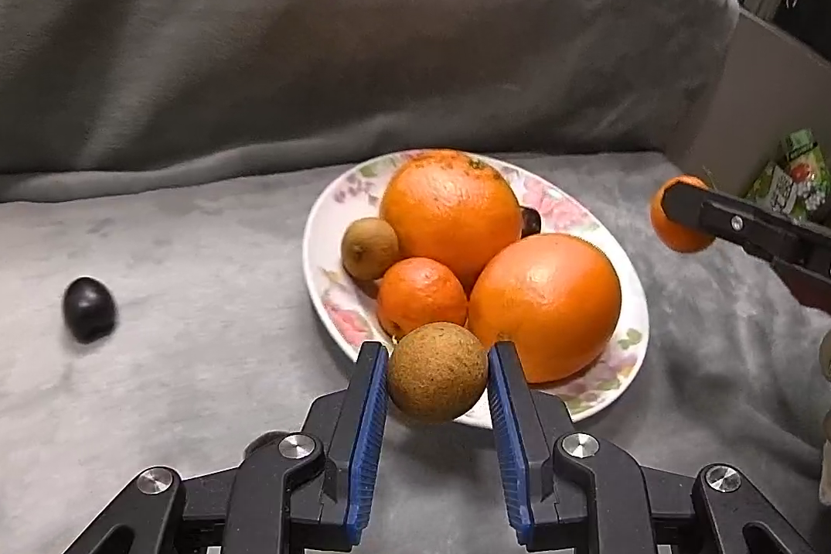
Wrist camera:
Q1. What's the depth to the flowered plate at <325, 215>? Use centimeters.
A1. Approximately 22.9 cm.

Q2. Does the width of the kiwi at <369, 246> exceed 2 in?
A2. nope

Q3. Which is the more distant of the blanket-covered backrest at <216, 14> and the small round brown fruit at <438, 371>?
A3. The blanket-covered backrest.

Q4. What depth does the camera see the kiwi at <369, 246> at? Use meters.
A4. 0.208 m from the camera.

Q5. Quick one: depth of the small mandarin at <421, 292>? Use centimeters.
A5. The depth is 19.6 cm.

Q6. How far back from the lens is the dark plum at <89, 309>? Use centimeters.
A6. It's 16.4 cm away.

